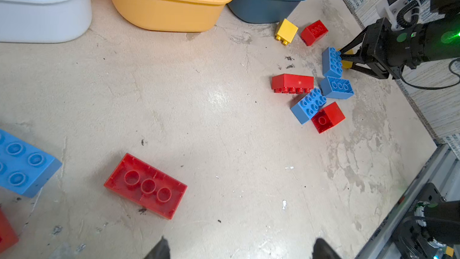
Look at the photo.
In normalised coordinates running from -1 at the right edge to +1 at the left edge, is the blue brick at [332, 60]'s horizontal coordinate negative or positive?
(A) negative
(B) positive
(A)
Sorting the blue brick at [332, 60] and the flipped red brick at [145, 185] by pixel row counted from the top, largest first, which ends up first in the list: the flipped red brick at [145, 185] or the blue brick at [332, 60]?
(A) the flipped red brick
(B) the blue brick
(A)
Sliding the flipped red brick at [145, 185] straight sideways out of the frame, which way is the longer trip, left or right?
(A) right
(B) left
(A)
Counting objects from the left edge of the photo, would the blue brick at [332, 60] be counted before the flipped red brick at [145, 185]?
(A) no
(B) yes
(A)
